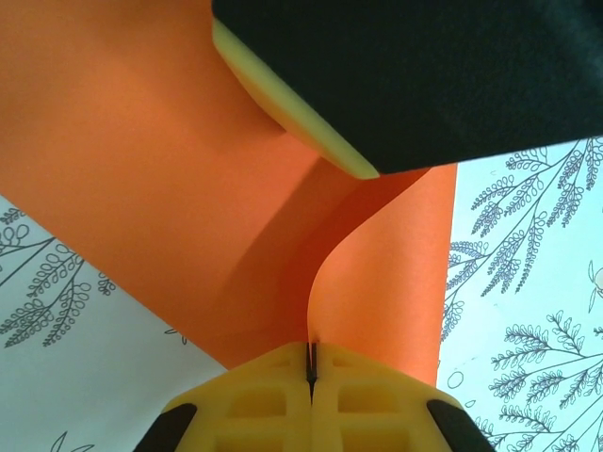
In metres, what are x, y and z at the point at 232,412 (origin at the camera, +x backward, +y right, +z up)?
(-0.066, -0.013, -0.034)

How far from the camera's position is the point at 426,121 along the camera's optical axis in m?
0.05

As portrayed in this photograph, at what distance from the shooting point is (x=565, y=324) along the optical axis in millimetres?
133

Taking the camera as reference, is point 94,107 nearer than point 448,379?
Yes

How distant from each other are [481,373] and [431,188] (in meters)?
0.07

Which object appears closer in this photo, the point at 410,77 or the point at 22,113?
the point at 410,77

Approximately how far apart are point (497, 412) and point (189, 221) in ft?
0.41

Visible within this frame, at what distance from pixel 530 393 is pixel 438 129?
128 millimetres

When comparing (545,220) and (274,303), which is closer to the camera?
(274,303)

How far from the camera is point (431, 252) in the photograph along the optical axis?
10.6 centimetres

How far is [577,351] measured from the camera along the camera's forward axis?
0.446 ft

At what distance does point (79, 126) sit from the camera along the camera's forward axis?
84 mm

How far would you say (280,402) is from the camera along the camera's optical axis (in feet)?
0.23

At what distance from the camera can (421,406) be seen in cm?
6.2

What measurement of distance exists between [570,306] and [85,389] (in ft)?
0.52

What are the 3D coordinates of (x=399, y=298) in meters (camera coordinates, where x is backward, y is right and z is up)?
(-0.104, 0.027, -0.021)

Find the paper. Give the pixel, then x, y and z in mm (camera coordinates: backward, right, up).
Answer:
[171,180], at (-91, -33, 12)

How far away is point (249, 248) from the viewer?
99mm
